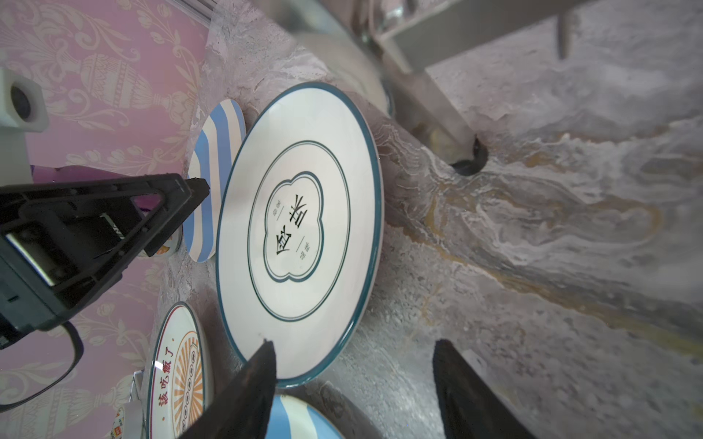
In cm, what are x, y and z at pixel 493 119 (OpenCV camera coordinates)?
(6.5, -4.1, 11.4)

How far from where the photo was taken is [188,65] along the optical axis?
0.53 metres

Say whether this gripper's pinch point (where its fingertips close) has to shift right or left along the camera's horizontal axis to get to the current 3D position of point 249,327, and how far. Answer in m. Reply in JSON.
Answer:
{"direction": "left", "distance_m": 0.083}

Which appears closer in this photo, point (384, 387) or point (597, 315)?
point (597, 315)

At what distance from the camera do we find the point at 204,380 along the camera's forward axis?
0.746 ft

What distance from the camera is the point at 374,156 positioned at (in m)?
0.13

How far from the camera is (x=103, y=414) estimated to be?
1.569 ft

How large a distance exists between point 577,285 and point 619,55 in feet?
0.26

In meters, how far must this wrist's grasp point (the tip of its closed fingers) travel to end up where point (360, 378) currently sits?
0.06

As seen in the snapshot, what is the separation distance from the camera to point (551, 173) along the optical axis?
0.10 metres

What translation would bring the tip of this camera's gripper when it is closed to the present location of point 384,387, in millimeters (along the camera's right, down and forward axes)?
(18, 37, 37)

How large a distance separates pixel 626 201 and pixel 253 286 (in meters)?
0.24

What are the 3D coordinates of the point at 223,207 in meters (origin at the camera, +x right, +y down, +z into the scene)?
(-0.136, -0.006, 0.257)

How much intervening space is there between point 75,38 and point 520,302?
0.69 metres

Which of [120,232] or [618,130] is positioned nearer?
[618,130]

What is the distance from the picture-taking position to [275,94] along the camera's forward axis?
263 mm

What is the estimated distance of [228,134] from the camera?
32.3 cm

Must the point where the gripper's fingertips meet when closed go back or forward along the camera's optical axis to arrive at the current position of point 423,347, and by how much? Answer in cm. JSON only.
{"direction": "forward", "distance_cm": 2.7}

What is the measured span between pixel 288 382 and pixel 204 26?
685 mm

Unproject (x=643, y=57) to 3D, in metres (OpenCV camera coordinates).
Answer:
(0.100, -0.050, 0.084)

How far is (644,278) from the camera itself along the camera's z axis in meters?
0.08

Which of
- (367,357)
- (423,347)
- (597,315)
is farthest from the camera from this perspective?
(367,357)

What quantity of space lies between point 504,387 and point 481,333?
0.02 metres

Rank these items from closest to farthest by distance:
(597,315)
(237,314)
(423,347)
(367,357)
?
(597,315)
(423,347)
(367,357)
(237,314)

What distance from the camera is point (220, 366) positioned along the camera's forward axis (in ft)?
0.85

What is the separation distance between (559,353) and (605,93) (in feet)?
0.29
